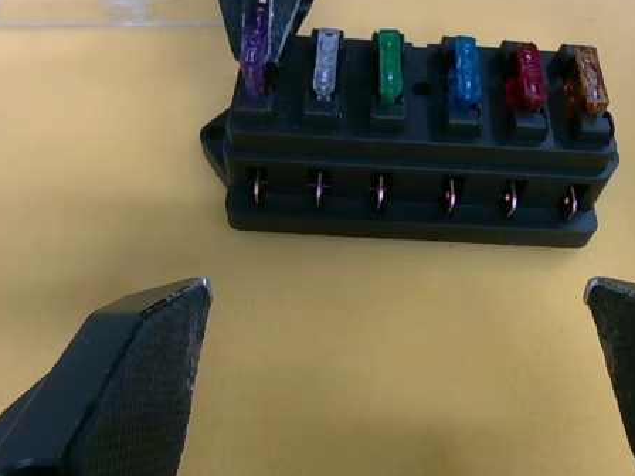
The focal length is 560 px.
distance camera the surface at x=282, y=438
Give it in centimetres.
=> 11.5 cm
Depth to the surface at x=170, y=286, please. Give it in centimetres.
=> 9.3 cm
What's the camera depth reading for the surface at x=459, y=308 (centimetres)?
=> 13.1 cm
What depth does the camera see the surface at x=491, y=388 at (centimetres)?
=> 11.9 cm
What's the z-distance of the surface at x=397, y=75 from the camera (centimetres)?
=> 12.6 cm
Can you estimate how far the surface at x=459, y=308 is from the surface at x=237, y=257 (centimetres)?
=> 5.6 cm
